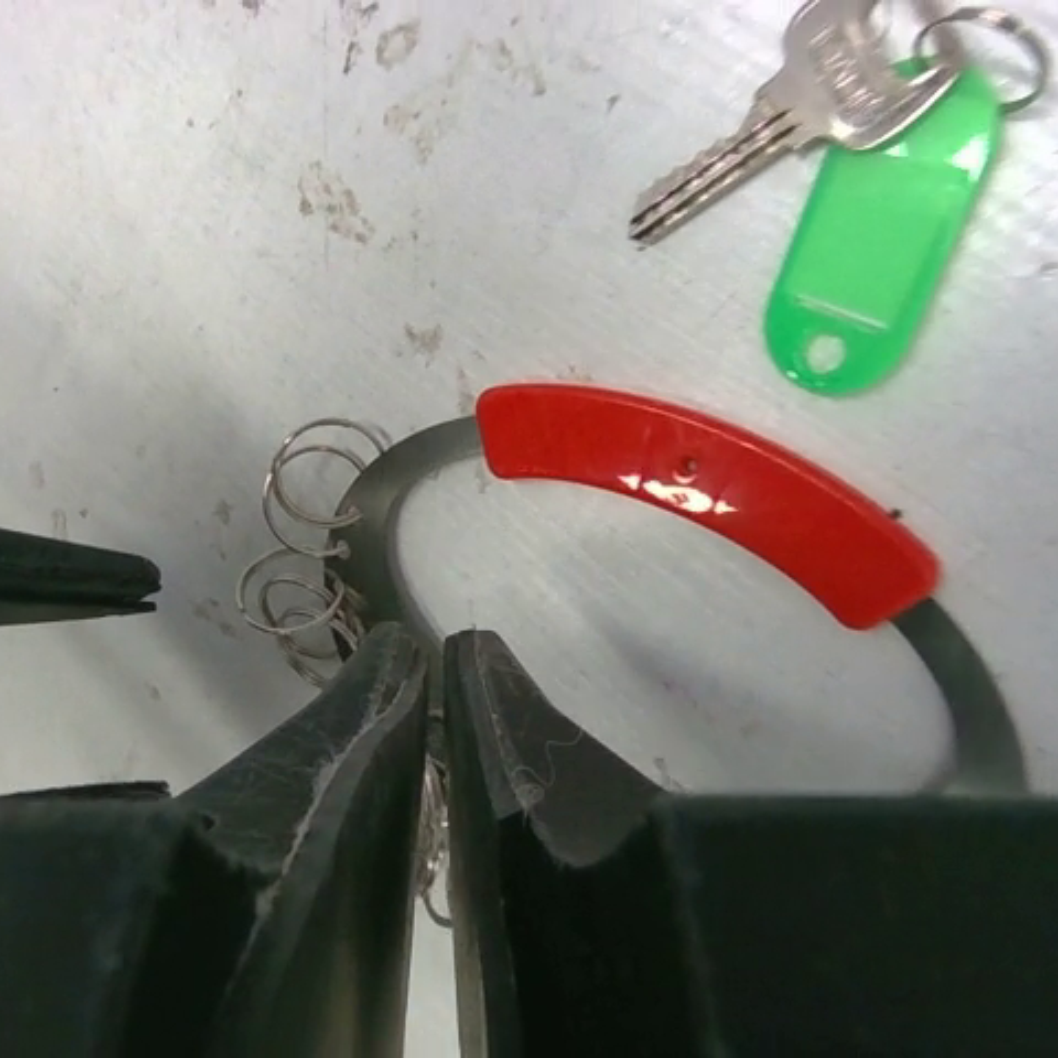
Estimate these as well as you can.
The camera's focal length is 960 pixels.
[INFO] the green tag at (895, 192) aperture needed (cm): 2
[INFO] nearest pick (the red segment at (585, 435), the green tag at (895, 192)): green tag
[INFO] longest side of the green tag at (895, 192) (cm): 4
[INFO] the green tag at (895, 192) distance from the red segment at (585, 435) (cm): 6
